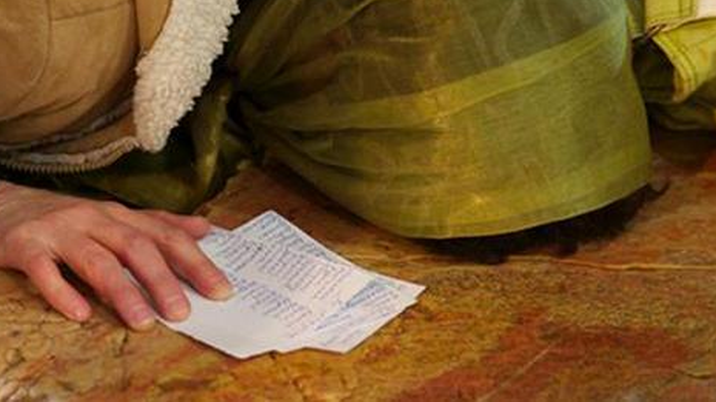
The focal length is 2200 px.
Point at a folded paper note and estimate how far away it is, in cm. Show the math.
Location: (288, 294)
Opposite edges: (187, 288), (414, 301)
Apparent span = sqrt((414 - 187)**2 + (301 - 288)**2) = 227 px
Physical span ~ 14.5 cm
Distance from the camera = focal length * physical span / apparent span = 2200 * 14.5 / 227 = 140.5 cm
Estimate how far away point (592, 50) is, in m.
1.456
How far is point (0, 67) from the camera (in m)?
1.387
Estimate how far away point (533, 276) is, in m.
1.428
